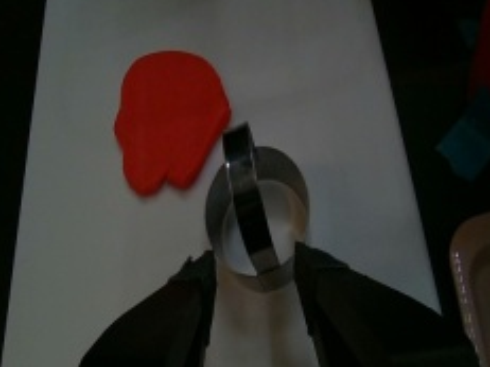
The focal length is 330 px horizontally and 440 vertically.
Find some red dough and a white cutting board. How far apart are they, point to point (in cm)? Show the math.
Red dough: at (175, 121), depth ≈ 22.9 cm
White cutting board: at (56, 325), depth ≈ 21.9 cm
Gap in the image plane ≈ 12.9 cm
Depth gap = 22.9 − 21.9 = 1.0 cm
Total distance = √(gap in the image plane² + depth gap²) = √(12.9² + 1.0²) = 12.9 cm
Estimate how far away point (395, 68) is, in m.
0.218
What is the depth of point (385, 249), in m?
0.189
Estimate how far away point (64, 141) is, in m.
0.265
